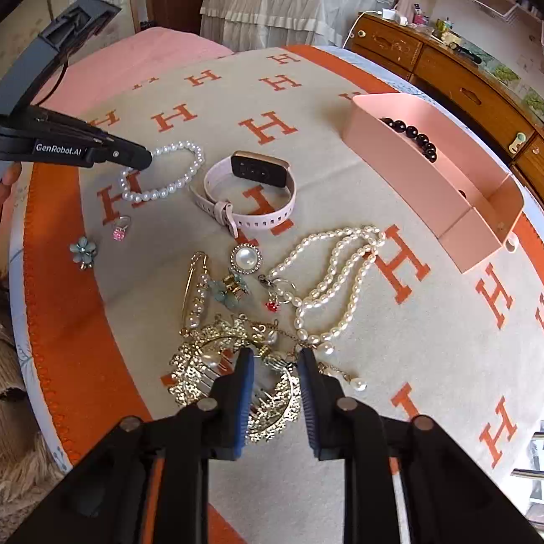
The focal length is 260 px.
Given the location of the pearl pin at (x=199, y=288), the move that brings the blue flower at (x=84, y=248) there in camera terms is 9.2 centimetres right, 2.9 centimetres down and 0.5 centimetres forward.
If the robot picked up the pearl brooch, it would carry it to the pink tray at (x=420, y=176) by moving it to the right in the frame.
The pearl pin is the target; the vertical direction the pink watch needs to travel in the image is down.
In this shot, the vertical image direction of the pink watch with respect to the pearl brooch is up.
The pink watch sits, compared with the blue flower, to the right in the photo.
